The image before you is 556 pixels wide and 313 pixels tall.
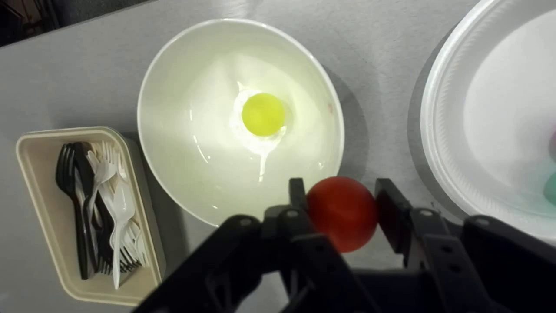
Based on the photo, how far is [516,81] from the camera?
0.261 metres

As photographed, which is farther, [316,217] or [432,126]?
[432,126]

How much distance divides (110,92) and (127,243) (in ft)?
0.619

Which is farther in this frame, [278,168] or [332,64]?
[278,168]

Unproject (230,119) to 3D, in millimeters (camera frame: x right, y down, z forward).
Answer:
(-49, -39, 326)

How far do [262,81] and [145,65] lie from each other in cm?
13.8

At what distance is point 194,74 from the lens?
0.992ft

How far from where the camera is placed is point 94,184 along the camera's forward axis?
39.6cm

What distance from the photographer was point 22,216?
47.7 centimetres

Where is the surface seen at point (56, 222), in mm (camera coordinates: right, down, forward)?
(-282, 83, 405)

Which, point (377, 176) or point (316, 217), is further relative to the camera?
point (377, 176)

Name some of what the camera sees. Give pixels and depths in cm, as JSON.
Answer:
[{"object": "white bowl", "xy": [195, 109], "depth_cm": 32.2}, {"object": "tan tray", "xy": [56, 234], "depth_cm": 40.4}, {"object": "red ball", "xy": [343, 218], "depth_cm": 15.2}, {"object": "yellow ball", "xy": [263, 114], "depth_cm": 28.7}]

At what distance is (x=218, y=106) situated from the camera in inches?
12.70

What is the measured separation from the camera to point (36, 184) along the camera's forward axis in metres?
0.388

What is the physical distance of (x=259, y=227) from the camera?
12.3 cm

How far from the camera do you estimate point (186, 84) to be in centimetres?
30.6

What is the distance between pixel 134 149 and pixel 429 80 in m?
0.319

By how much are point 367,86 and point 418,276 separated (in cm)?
22.8
